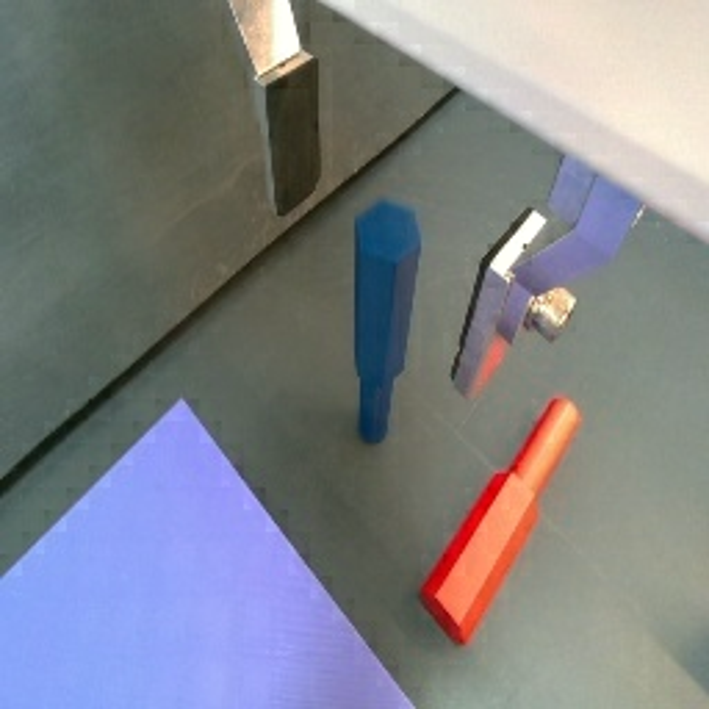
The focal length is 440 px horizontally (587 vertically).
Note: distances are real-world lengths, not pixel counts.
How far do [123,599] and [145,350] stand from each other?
122 millimetres

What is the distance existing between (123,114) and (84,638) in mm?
188

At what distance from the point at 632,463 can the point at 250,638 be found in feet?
0.63

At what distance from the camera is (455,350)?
0.24 metres

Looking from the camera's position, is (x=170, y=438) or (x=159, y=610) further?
(x=170, y=438)

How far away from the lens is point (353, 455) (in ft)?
0.71

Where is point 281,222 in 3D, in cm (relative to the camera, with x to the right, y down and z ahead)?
(-4.1, -6.4, 27.5)

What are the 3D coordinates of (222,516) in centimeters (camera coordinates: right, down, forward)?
(-4.2, 4.0, 14.7)

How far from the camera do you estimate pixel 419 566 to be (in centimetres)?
19.2

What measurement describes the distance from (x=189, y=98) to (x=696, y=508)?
30.3 cm

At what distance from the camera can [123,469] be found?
0.15 metres

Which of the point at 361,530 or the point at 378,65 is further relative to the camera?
the point at 378,65

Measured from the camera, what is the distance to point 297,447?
219 millimetres

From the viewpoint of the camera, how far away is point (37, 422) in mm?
209

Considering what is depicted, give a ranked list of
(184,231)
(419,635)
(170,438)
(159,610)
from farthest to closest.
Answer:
(184,231)
(419,635)
(170,438)
(159,610)

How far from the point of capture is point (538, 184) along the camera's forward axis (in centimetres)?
31.0

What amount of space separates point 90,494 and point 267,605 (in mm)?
70

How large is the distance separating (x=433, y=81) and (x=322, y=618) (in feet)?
1.04

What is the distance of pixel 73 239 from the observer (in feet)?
0.70

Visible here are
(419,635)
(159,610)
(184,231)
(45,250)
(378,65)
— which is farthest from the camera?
(378,65)

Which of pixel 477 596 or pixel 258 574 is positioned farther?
pixel 477 596

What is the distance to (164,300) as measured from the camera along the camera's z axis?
0.24 meters

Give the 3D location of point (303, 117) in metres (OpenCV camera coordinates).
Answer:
(-0.012, -0.049, 0.118)
